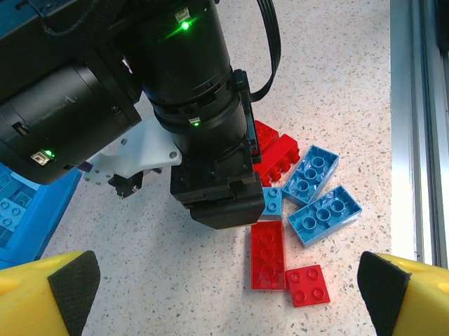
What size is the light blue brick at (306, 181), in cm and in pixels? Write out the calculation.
Actual size ≈ 6.7 cm
Opposite edges: (293, 202), (327, 151)
Size in pixels = √((327 - 293)² + (202 - 151)²) = 61 px
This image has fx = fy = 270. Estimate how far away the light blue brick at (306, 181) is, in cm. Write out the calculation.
Distance from the camera = focal length × actual size / size in pixels = 270 × 6.7 / 61 = 29.7 cm
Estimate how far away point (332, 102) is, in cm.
34.8
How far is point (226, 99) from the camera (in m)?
0.167
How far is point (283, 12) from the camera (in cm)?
46.8
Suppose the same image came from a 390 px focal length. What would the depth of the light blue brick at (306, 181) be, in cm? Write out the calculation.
Distance from the camera = focal length × actual size / size in pixels = 390 × 6.7 / 61 = 42.8 cm
